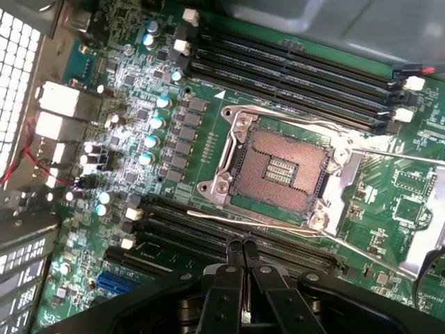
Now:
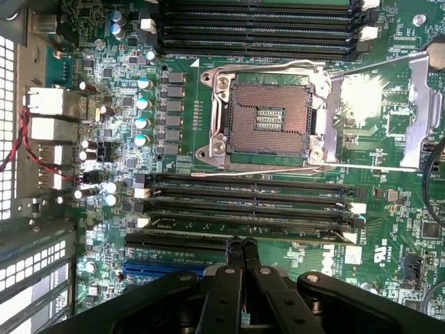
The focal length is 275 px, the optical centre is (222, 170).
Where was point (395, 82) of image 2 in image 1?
[415, 167]
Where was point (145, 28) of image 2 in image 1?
[178, 49]
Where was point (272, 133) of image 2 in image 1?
[279, 186]
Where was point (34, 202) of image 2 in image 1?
[23, 196]
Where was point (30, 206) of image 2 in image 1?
[18, 199]
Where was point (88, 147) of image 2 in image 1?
[91, 151]
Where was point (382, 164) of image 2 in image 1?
[380, 245]
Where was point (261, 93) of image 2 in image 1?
[279, 143]
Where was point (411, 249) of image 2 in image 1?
out of view
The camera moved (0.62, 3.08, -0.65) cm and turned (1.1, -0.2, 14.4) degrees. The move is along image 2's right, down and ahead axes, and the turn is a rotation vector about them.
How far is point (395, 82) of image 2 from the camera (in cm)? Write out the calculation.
In image 1: (415, 167)
Lens distortion: small
With the camera's turn undone = (415, 167) rotated by (-1.1, 0.2, -14.4) degrees = (410, 124)
Shift in y = 124 - 82 = 42 px
Pixels from centre = 124 - 170 = -46 px
Depth = (focal length · move down - pixels from centre · move ahead) / shift = (275 · 3.08 - (-46) · (-0.65)) / 42 = (847 - 29.9) / 42 = 817.1 / 42 = 19.5 cm
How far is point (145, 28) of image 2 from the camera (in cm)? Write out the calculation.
In image 1: (178, 49)
Lens distortion: small
With the camera's turn undone = (178, 49) rotated by (-1.1, 0.2, -14.4) degrees = (152, 70)
Shift in y = 70 - 28 = 42 px
Pixels from centre = 70 - 170 = -100 px
Depth = (focal length · move down - pixels from centre · move ahead) / shift = (275 · 3.08 - (-100) · (-0.65)) / 42 = (847 - 65) / 42 = 782 / 42 = 18.6 cm
